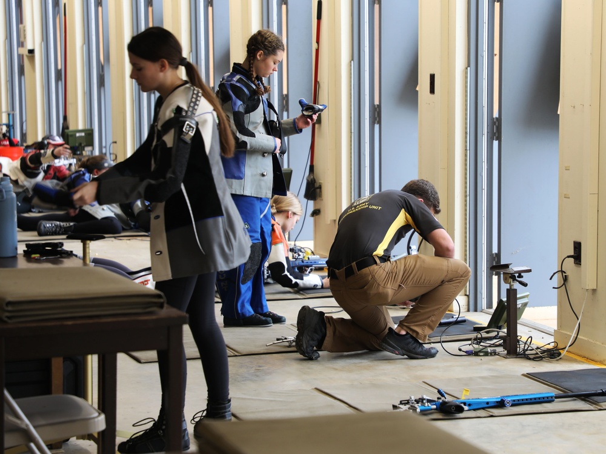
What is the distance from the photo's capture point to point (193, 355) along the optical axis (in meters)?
7.75

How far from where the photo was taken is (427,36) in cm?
1080

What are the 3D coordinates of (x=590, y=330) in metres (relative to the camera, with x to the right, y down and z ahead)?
(1.32, 0.48, 7.77)

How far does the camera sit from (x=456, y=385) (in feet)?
22.2

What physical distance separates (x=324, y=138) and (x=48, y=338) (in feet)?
37.5

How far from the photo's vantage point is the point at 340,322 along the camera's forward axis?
7.91 meters

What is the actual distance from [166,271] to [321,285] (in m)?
6.55

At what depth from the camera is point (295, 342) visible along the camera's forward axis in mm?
7918

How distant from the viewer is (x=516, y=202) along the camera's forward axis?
1052 centimetres

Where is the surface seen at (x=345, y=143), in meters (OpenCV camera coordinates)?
(0.35, -0.68, 13.82)

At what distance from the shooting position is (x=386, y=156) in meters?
13.6

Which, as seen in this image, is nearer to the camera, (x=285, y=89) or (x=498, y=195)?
(x=498, y=195)

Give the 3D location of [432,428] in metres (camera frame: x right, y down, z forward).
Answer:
(0.16, 0.24, 2.03)

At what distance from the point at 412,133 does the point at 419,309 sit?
5.85m

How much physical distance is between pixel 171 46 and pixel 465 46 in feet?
18.8

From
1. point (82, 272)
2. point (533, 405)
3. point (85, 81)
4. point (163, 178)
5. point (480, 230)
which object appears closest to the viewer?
point (82, 272)

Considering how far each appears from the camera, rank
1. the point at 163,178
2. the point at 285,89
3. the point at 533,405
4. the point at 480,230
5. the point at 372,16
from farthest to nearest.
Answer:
the point at 285,89 → the point at 372,16 → the point at 480,230 → the point at 533,405 → the point at 163,178

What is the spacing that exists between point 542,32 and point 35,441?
7.41 meters

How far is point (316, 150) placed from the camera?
1487 cm

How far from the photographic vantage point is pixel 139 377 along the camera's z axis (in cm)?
705

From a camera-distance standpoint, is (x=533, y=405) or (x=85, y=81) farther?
(x=85, y=81)

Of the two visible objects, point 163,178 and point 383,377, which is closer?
point 163,178

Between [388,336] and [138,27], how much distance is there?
17.6 meters
